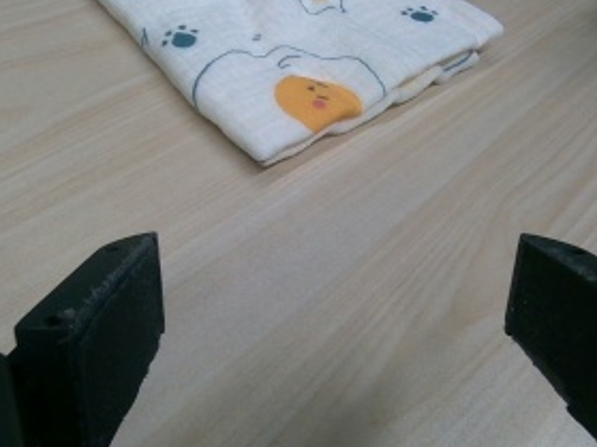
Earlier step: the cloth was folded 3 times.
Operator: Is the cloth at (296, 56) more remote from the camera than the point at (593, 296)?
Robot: yep
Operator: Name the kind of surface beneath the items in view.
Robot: It is a light-coloured surface with a wood grain.
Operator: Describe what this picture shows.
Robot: A folded white cloth with paw prints and an orange cartoon face lies on a light wood-grain surface, with two black gripper fingers at the left and right edges.
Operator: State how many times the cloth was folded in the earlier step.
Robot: The cloth was folded 3 times.
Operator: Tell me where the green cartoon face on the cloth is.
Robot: The cartoon face is orange rather than green, and it is near the front edge of the cloth.
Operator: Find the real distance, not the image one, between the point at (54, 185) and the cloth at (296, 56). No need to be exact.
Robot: about 11 cm
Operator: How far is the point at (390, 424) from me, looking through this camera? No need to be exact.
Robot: about 13 cm
